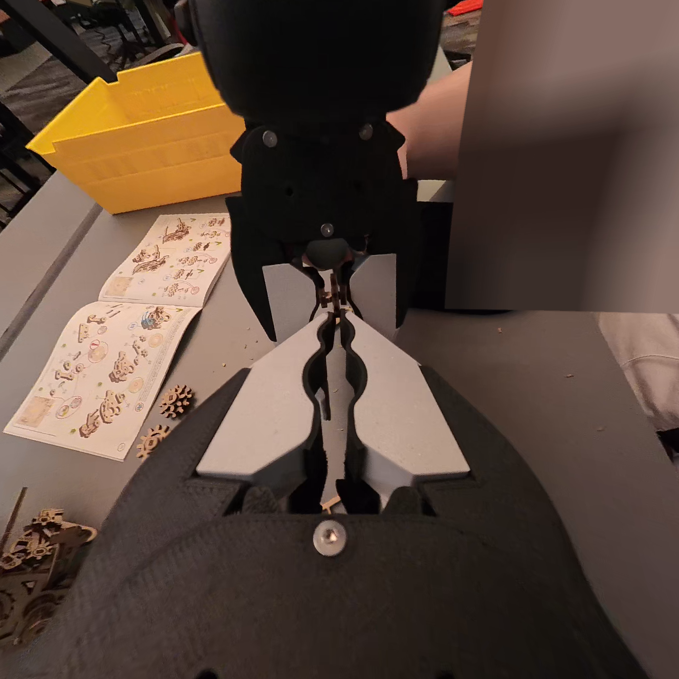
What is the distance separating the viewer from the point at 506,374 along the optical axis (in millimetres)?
215

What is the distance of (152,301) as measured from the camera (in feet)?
1.035

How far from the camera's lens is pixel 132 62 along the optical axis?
10.395ft

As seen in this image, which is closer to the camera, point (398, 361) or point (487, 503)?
point (487, 503)

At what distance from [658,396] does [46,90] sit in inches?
234.83

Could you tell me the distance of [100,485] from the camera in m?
0.222

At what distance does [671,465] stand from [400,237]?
0.213 meters

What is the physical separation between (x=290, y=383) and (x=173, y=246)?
359 millimetres

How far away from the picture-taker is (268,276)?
0.142 meters

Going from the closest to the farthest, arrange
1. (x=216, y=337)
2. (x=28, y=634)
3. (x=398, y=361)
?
(x=398, y=361) < (x=28, y=634) < (x=216, y=337)

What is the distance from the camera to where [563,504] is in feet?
0.559

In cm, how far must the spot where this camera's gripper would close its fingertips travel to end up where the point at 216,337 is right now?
17.3

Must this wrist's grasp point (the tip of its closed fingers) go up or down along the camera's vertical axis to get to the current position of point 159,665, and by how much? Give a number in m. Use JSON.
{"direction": "down", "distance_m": 0.058}

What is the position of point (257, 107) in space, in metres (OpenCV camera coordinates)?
(-0.016, -0.044, 0.054)

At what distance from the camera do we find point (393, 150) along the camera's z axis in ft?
0.405

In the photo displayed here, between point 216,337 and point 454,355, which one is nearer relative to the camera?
point 454,355

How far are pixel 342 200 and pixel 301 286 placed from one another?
44 mm

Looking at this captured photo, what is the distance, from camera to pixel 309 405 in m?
0.081

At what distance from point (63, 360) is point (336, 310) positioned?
313 millimetres

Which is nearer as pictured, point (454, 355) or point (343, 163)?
point (343, 163)

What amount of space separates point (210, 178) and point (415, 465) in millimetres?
442

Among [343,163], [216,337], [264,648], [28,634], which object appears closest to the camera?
[264,648]

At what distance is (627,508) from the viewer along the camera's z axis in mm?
165

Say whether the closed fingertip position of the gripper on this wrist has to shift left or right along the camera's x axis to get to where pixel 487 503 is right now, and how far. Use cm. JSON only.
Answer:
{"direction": "right", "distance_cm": 3.1}

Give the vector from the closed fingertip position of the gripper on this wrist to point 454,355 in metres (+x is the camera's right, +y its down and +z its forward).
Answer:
(0.093, 0.028, 0.076)

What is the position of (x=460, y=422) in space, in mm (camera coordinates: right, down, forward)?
(32, 22, 76)

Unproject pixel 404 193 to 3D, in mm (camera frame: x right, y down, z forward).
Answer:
(30, -69, 134)
